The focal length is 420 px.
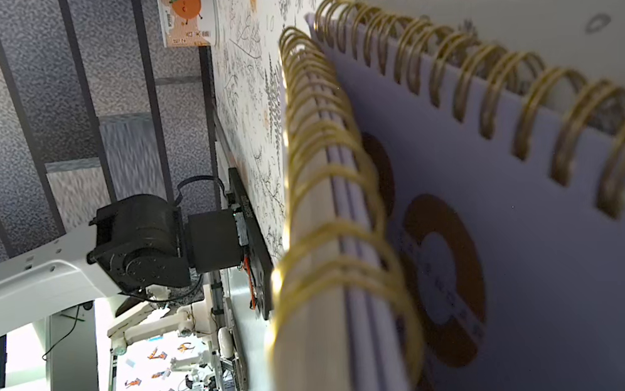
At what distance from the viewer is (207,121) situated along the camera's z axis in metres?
0.735

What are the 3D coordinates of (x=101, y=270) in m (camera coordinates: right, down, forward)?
(-0.199, 0.066, 0.402)

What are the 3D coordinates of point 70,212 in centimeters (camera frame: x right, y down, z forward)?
(-41.5, 2.7, 73.3)

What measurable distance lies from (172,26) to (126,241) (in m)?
0.236

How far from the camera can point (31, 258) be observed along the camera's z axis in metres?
0.405

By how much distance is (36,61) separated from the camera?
1.994ft

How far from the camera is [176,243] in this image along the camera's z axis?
0.430m

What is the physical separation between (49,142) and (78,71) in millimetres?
118

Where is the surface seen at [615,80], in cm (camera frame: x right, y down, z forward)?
(4.8, -1.7, 6.5)

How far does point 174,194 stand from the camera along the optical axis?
2.562 ft

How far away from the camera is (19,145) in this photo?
0.654 m

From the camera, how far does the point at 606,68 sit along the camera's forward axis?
0.217 ft

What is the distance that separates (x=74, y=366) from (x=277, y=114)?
0.955 m

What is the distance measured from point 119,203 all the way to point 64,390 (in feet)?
2.381

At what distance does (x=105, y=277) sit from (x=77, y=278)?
0.023m

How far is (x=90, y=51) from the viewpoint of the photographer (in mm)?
624

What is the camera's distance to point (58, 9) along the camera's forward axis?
58.7cm
